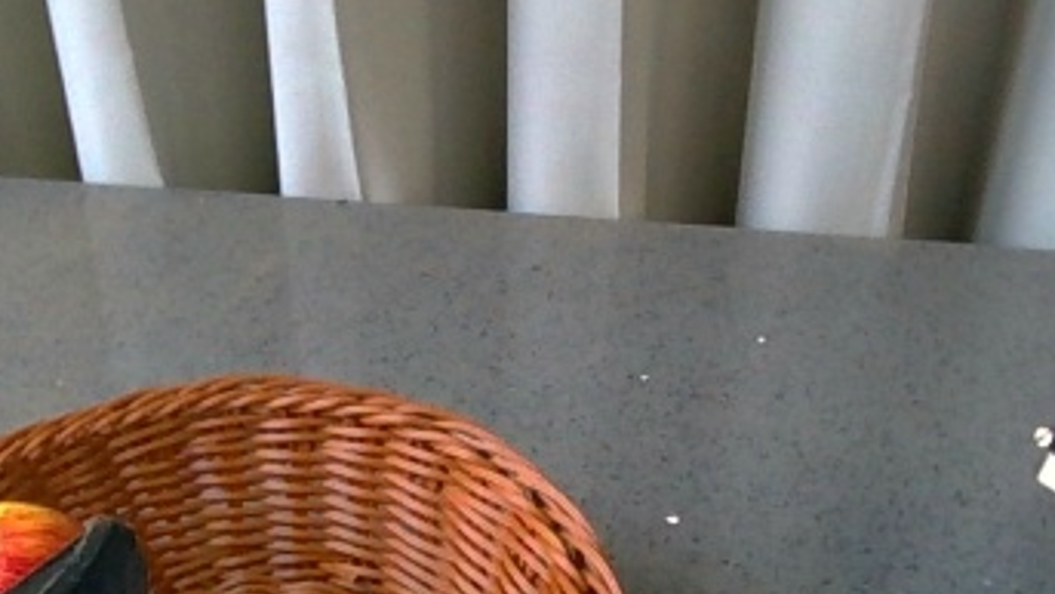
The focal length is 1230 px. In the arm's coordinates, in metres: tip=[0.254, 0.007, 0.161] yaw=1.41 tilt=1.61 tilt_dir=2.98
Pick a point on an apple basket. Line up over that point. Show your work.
Apple basket: pixel (284, 503)
Where the gripper would land: below the image
Error right in the image ≈ -0.081 m
Error up in the image ≈ 0.256 m
Image right, in the arm's axes = (cos(yaw), sin(yaw)) = (cos(1.41), sin(1.41)) = (0.160, 0.987)
Image up, in the arm's axes = (-sin(yaw), cos(yaw)) = (-0.987, 0.160)
Move = error right × image right + error up × image up = -0.081 × (0.160, 0.987) + 0.256 × (-0.987, 0.160) = (-0.266, -0.039) m
Goal = tip + move = (0.254, 0.007) + (-0.266, -0.039) = (-0.012, -0.032) m
Length of the move = √((-0.266)² + (-0.039)²) = 0.269 m
Lined up to begin with (within 0.02 m)? 0.269 ≥ 0.02, so no
